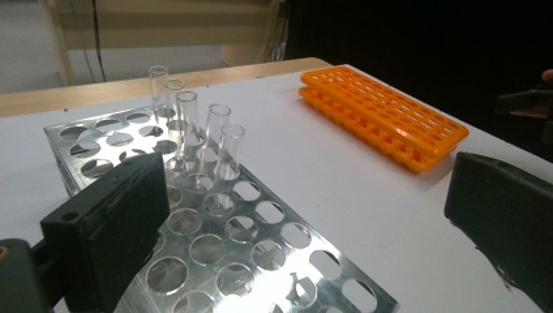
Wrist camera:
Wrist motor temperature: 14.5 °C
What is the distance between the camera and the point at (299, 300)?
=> About 140mm from the camera.
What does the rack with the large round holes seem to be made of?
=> It seems to be made of shiny metal.
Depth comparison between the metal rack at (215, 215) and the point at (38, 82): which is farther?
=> The point at (38, 82) sits farther back.
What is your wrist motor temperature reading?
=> 14.5 °C
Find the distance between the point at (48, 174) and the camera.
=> Depth: 266mm.
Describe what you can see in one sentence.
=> Two dark gripper fingers are open over a white tabletop with a shiny metal rack holding several clear tubes and an orange rack lying behind it.
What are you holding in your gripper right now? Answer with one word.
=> Nothing
